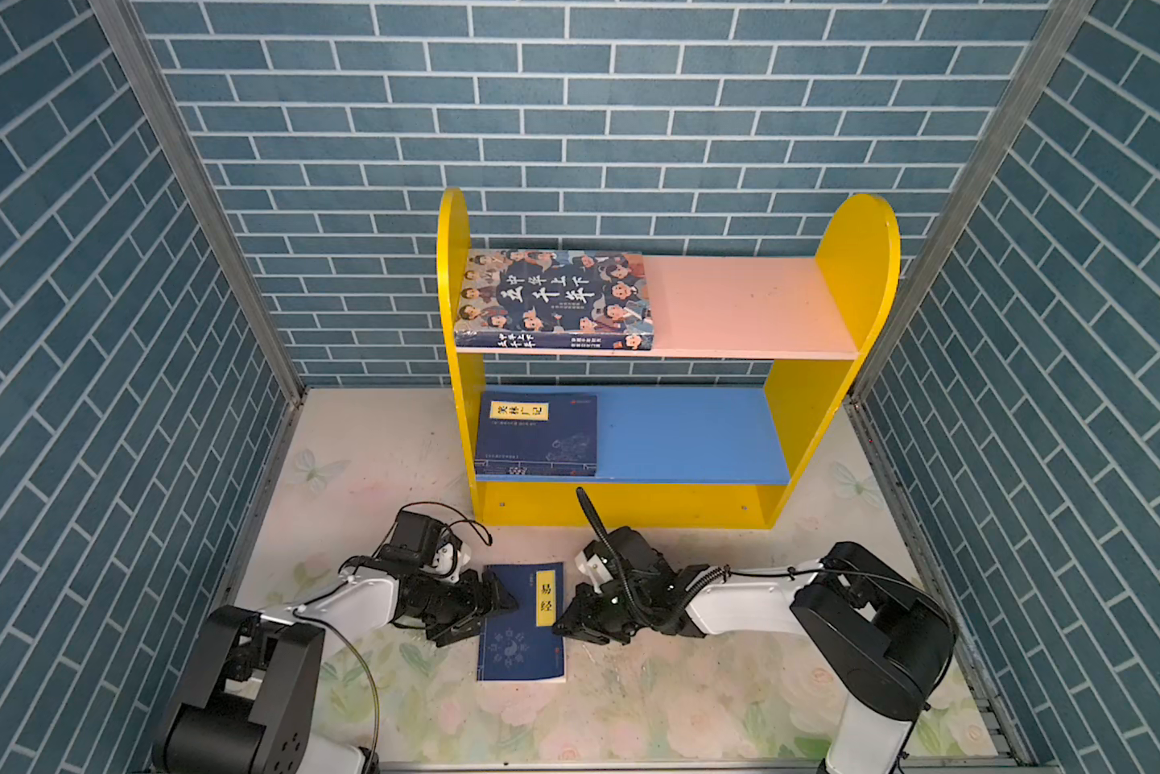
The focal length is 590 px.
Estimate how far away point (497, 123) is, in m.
0.879
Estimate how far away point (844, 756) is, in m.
0.624
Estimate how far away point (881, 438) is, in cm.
122.2
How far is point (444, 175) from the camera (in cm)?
94.0
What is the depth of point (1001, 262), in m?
0.890
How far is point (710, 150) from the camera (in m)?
0.907
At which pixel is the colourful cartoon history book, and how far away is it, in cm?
(510, 299), 73.6 cm
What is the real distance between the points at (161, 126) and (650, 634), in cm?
103.5
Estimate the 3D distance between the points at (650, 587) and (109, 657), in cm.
69.1
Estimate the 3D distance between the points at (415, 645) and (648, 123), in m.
0.853
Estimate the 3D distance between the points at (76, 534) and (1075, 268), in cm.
127.9
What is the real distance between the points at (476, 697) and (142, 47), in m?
0.997
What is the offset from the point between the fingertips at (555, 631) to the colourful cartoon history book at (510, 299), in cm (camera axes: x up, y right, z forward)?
46.3, -5.6, -15.9
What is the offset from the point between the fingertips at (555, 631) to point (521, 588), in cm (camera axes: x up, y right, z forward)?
5.0, -5.6, 6.0
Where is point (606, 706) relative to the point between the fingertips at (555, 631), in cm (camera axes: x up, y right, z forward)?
-8.9, 7.2, -5.6
